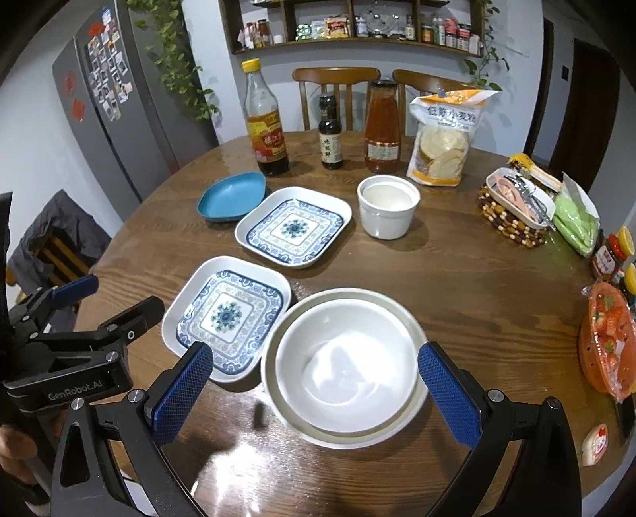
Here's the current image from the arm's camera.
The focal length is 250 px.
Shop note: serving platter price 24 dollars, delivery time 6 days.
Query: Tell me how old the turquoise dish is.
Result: The photo can't show how old the dish is.
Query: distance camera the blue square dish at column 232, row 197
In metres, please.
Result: 0.439
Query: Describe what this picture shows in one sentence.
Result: Black gripper jaws with blue pads reach toward a round wooden table holding bowls, patterned dishes, sauce bottles and packaged food.
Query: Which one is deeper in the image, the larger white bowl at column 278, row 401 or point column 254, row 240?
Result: point column 254, row 240
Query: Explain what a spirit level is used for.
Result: A spirit level is used to check whether a surface is perfectly horizontal or vertical.
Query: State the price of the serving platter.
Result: 24 dollars
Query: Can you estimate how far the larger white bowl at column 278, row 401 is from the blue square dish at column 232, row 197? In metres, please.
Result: 0.385
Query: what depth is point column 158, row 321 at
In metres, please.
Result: 0.136
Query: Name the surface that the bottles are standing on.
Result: A brown wooden table
